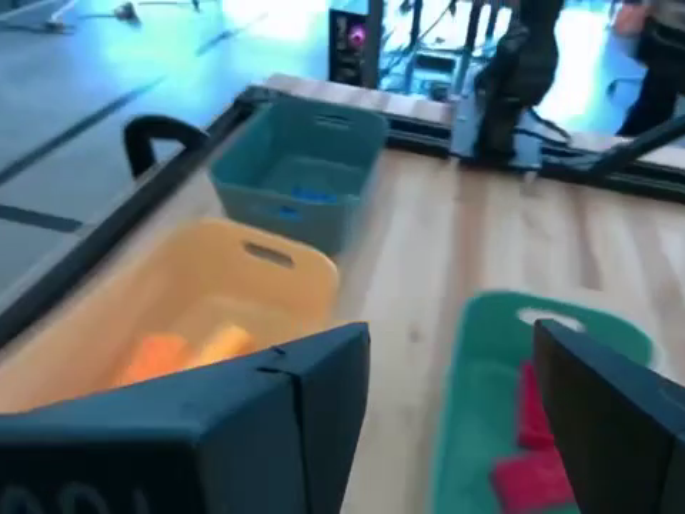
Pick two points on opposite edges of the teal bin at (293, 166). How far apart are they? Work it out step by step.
Actual size ≈ 16.9 cm
Opposite edges: (229, 143), (369, 189)
Apparent size = √((369 − 229)² + (189 − 143)²) = 147 px
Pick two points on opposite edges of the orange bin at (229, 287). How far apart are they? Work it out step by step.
Actual size ≈ 25.3 cm
Opposite edges: (12, 342), (328, 259)
Apparent size = √((328 − 12)² + (342 − 259)²) = 327 px
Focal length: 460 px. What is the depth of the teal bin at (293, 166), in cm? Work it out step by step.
Depth = focal length × actual size / apparent size = 460 × 16.9 / 147 = 52.9 cm
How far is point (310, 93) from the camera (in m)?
0.764
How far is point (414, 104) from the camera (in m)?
0.769
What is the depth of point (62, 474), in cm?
3.5
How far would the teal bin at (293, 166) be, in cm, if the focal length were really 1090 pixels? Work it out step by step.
Depth = focal length × actual size / apparent size = 1090 × 16.9 / 147 = 125.3 cm
